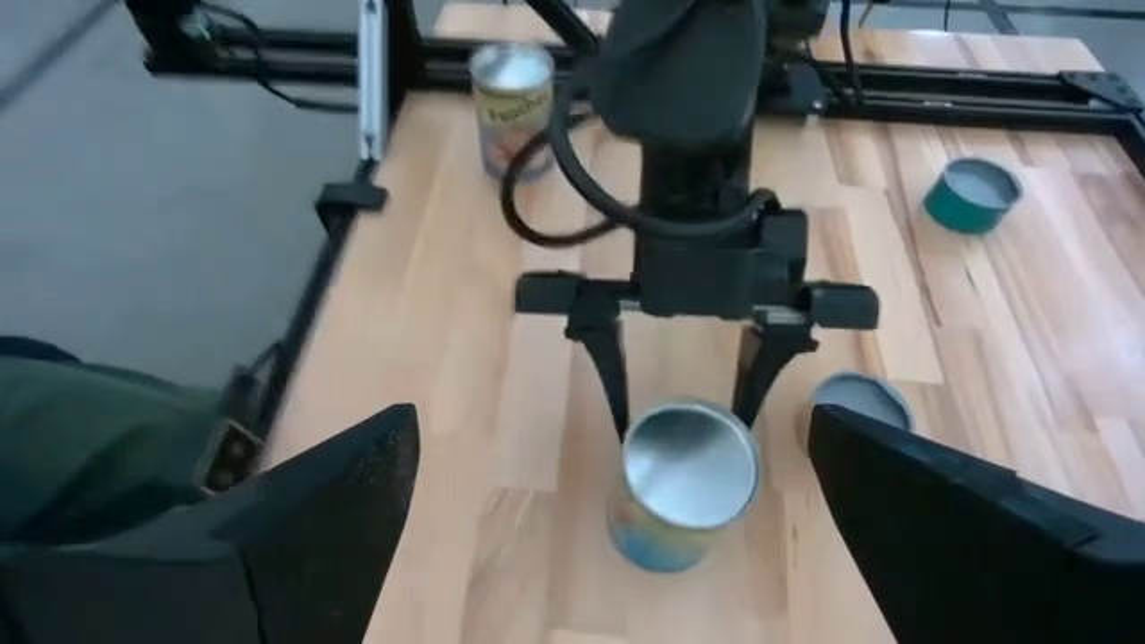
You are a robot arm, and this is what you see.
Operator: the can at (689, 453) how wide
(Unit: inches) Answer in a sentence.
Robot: I'd estimate 2.3 inches.
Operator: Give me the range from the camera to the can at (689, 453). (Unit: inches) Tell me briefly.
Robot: About 11.2 inches from the camera.
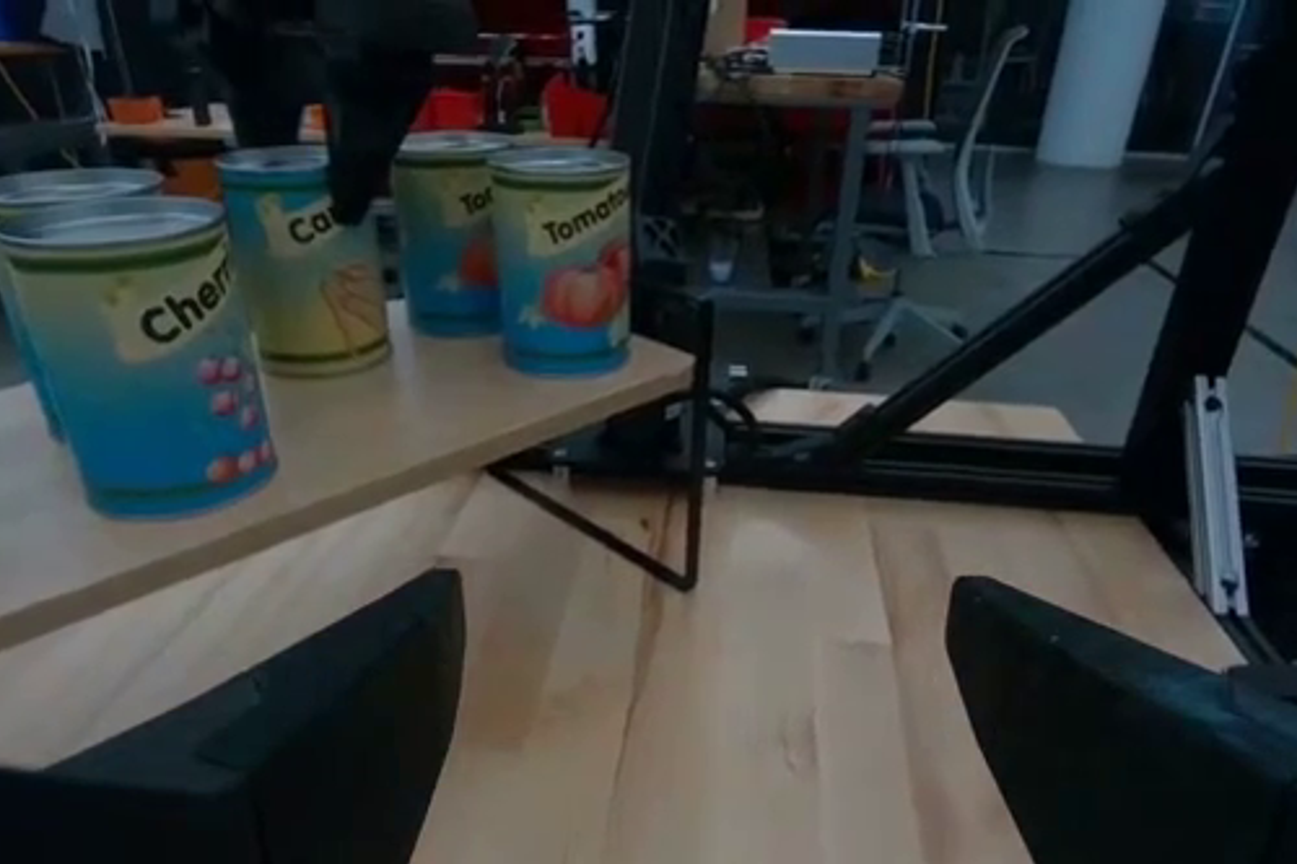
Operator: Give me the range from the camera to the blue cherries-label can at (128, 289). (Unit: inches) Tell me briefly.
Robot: About 10.4 inches from the camera.
